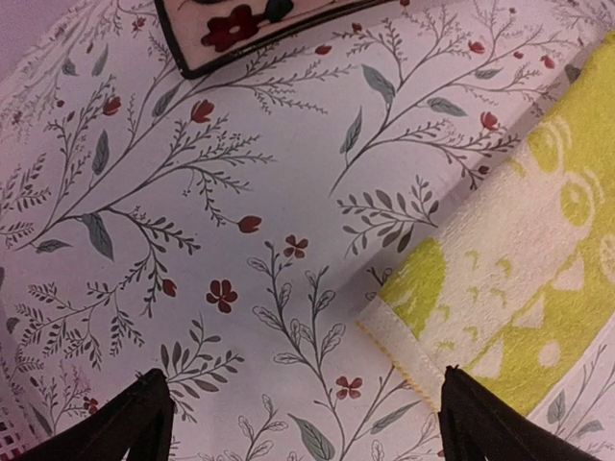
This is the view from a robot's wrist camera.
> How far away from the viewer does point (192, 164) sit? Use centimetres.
17.4 cm
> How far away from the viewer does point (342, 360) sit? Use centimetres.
15.0 cm
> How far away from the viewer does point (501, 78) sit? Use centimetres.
16.1 cm
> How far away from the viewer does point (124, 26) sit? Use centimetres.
20.0 cm
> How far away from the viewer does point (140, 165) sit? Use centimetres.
17.8 cm
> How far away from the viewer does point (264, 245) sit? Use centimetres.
16.3 cm
